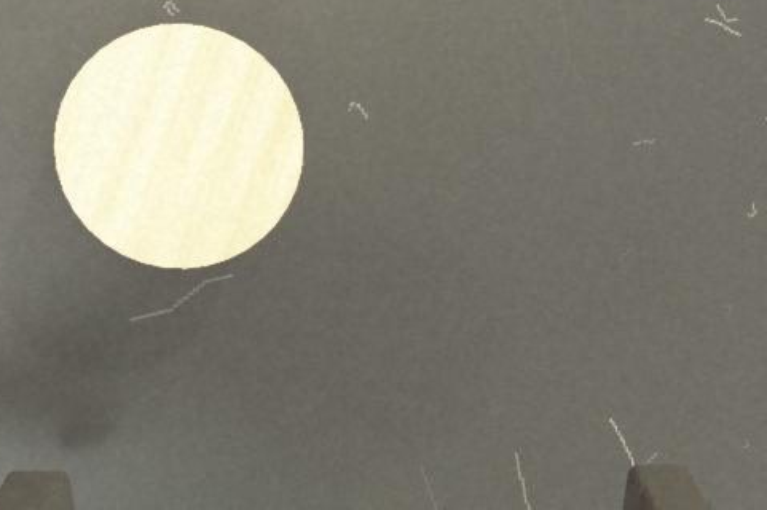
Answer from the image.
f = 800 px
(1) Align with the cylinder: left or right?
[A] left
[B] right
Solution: [A] left
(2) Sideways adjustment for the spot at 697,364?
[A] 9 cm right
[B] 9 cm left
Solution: [A] 9 cm right
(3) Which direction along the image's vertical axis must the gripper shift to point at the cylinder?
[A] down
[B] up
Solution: [B] up
